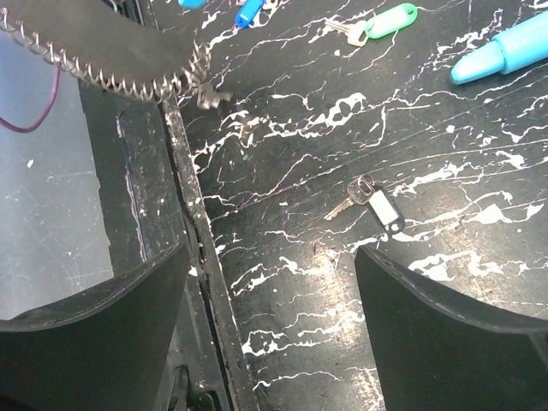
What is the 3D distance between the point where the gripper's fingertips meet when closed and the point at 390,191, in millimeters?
190

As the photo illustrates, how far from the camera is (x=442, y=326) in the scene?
0.074 m

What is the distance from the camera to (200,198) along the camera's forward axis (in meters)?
0.386

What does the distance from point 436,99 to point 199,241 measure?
0.921 ft

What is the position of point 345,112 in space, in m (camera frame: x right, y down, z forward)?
(0.070, -0.095, 0.330)

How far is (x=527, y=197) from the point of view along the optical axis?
26.2cm

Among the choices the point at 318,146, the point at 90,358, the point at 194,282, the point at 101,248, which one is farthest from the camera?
the point at 101,248

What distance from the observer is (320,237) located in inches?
12.70

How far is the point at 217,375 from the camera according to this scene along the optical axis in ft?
1.150

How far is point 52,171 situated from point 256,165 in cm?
34.0

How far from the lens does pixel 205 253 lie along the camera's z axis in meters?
0.378

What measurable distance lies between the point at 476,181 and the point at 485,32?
13.2cm

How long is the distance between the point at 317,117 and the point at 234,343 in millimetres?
247

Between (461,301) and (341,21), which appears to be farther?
(341,21)

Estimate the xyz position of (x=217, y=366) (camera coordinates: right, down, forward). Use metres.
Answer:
(-0.060, 0.167, 0.352)

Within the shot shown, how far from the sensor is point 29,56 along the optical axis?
56.0 cm

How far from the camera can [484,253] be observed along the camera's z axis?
268 millimetres

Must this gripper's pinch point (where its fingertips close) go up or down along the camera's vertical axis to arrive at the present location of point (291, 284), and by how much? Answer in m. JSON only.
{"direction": "down", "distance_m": 0.054}

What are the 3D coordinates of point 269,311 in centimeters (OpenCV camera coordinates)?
(-0.5, 10.1, 33.3)

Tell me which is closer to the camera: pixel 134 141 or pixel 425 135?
pixel 425 135

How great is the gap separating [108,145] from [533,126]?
47.4cm

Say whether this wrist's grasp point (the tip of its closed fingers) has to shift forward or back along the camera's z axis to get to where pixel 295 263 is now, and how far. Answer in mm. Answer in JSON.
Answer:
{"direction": "forward", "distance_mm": 180}

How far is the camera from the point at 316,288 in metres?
0.318

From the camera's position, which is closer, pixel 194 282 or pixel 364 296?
pixel 364 296

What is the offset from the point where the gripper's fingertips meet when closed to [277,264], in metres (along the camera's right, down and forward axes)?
(0.005, 0.035, 0.187)

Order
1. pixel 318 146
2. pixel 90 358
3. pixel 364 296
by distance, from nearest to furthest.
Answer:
pixel 90 358, pixel 364 296, pixel 318 146
